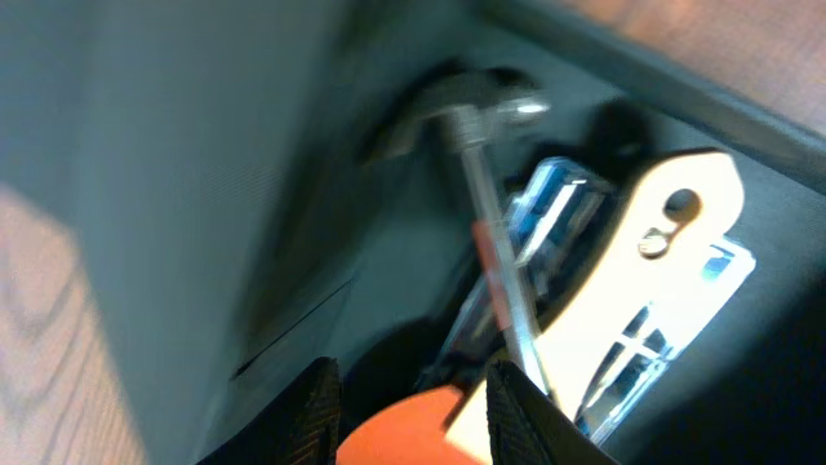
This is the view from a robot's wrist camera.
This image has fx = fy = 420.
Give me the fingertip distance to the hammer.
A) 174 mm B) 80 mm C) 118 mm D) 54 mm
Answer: B)
